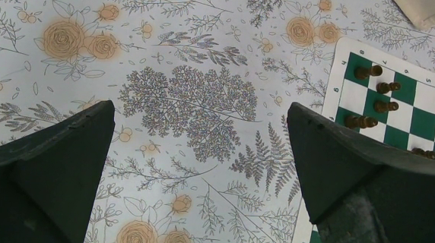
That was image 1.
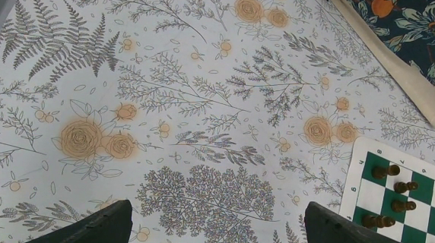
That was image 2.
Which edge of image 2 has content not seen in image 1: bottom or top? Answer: top
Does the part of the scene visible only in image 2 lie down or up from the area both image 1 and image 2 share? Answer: up
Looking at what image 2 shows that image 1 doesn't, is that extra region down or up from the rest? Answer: up
